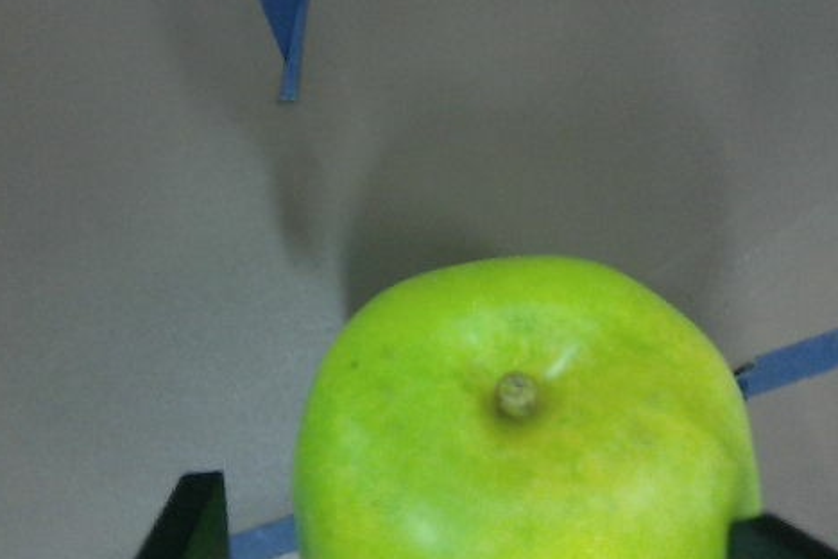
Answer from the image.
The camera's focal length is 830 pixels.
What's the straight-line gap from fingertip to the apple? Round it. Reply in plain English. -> The apple is 3 cm away.
